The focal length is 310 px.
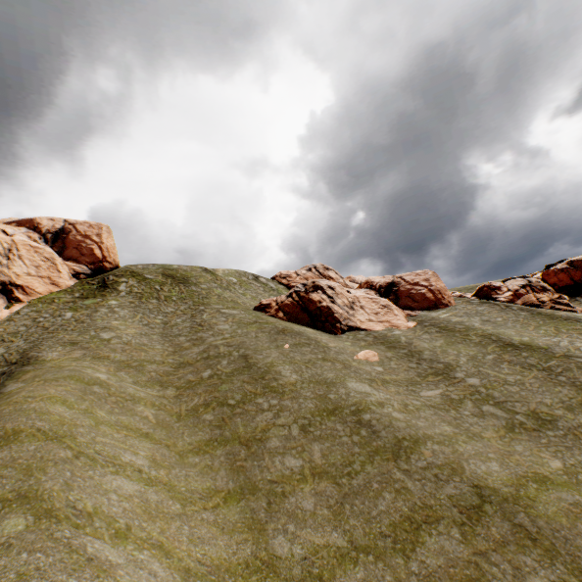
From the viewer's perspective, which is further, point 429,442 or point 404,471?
point 429,442

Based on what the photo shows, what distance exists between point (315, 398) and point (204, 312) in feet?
70.2

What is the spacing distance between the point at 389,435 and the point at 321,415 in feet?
12.1

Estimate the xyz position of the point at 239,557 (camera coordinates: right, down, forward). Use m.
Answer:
(-1.67, 8.69, 10.24)

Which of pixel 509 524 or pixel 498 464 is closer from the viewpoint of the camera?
pixel 509 524

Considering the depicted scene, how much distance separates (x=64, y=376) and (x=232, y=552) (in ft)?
43.7

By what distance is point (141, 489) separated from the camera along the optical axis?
11.4 meters

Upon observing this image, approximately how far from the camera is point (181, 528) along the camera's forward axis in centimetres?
1059

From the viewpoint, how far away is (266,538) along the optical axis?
10952 millimetres

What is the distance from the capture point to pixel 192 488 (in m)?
12.8

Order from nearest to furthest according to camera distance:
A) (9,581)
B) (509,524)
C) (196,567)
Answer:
(9,581), (196,567), (509,524)

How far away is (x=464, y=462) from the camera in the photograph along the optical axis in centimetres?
1422

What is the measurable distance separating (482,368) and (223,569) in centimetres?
2153

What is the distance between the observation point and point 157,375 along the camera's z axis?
2233 cm

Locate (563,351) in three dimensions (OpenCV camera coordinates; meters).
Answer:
(21.42, 4.77, 24.10)

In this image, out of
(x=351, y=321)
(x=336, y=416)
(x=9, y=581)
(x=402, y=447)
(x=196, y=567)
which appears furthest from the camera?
(x=351, y=321)

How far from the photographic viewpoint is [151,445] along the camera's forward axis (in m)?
14.6

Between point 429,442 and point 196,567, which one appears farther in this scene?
point 429,442

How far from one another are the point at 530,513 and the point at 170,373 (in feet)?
69.7

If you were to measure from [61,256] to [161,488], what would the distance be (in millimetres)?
43089

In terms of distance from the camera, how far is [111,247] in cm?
4802

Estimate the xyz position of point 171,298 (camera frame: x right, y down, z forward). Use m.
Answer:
(-15.05, 1.00, 40.10)

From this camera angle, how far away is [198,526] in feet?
35.9
